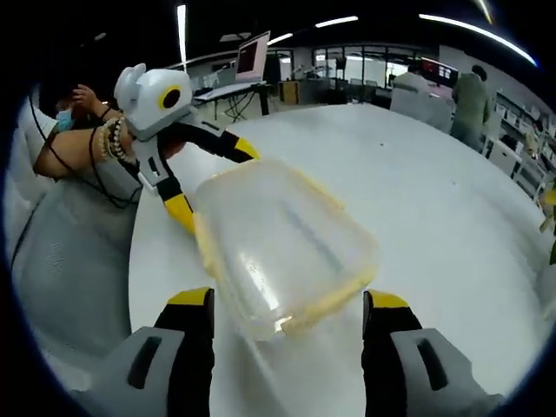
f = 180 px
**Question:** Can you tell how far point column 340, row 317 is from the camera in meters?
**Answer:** ~0.144 m

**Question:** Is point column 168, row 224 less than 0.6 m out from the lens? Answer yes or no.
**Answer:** yes

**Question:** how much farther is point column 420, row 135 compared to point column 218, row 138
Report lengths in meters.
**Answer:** ~0.315 m

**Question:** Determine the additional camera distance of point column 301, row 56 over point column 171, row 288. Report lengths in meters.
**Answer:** ~3.934 m

